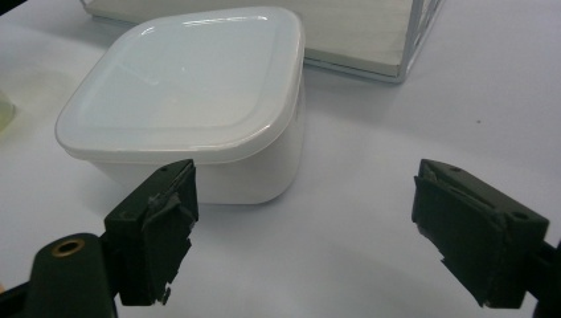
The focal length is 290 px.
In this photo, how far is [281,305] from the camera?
0.462ft

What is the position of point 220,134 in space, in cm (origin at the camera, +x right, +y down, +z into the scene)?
(-2.6, -1.0, 12.3)

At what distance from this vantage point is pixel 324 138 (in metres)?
0.193

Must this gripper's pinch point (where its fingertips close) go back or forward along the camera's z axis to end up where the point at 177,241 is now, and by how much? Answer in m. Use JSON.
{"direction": "back", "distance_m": 0.038}

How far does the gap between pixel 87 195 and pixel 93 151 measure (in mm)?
89

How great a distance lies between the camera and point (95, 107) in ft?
0.495

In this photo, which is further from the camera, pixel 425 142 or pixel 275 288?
pixel 425 142

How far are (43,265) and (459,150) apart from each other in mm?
193

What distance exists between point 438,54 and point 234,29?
0.506 feet

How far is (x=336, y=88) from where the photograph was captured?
8.58 inches

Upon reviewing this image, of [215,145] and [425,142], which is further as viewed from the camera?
[425,142]

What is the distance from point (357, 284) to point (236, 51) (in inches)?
5.44

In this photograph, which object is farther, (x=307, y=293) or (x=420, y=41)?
(x=420, y=41)

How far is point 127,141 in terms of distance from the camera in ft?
0.433

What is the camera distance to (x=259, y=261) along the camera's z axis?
155mm

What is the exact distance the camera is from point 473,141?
6.75 inches

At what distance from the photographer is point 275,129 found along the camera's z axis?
0.124m

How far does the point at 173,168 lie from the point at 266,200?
0.090 metres

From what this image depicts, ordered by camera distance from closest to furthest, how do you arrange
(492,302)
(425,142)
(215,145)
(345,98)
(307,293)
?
(492,302) → (215,145) → (307,293) → (425,142) → (345,98)

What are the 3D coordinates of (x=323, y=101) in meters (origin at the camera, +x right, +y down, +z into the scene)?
(0.032, -0.042, 0.213)

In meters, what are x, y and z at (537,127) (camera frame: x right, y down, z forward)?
(0.152, -0.018, 0.168)

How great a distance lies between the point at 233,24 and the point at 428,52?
15.0 centimetres

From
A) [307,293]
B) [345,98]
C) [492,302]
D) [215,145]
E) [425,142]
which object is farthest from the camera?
[345,98]

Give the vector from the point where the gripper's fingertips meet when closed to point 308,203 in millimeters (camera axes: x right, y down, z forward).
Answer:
(8, 20, 56)

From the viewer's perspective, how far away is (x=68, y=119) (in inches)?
5.77

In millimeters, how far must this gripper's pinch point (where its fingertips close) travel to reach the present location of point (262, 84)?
55

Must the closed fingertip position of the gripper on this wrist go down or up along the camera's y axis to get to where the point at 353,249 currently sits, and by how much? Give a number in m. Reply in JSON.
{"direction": "down", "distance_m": 0.041}
